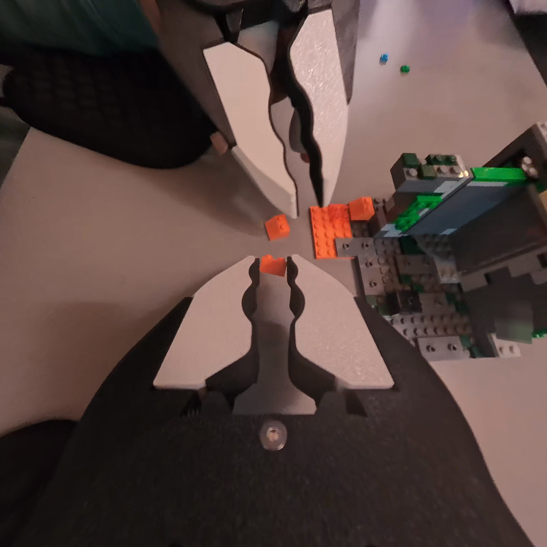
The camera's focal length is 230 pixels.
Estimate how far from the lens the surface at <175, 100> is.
20.3 cm
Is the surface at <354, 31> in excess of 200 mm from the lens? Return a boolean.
false
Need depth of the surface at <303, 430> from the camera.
5.0 cm
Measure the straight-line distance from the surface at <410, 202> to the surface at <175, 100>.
21.2 cm
